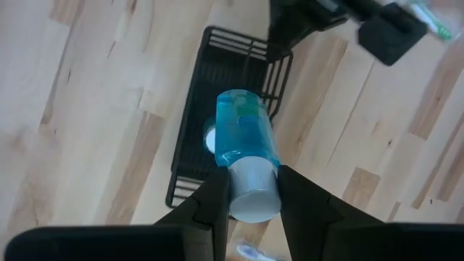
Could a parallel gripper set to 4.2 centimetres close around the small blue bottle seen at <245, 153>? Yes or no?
yes
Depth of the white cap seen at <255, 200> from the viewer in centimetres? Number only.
9.4
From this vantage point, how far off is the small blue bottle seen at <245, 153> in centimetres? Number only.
11.1
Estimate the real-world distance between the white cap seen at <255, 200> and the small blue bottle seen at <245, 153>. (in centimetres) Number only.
2.5
